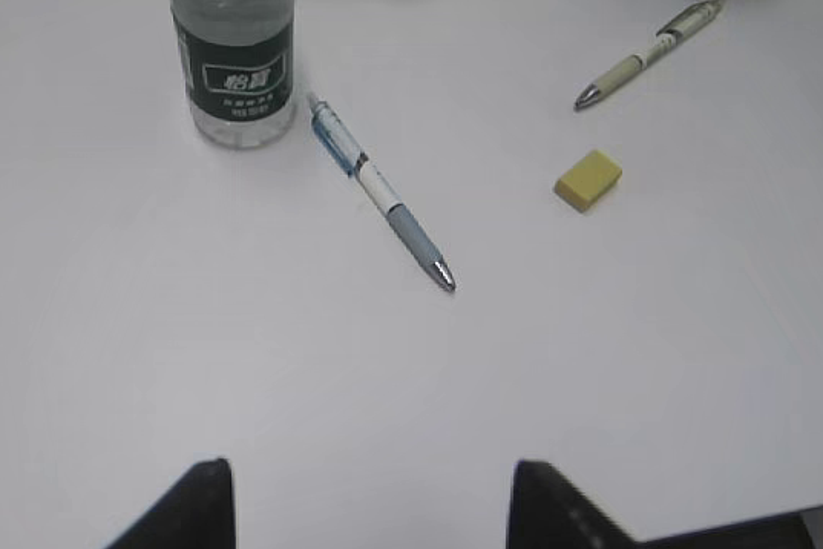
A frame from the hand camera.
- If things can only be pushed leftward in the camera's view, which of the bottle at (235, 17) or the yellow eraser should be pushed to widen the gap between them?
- The bottle.
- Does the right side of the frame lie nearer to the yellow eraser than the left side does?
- Yes.
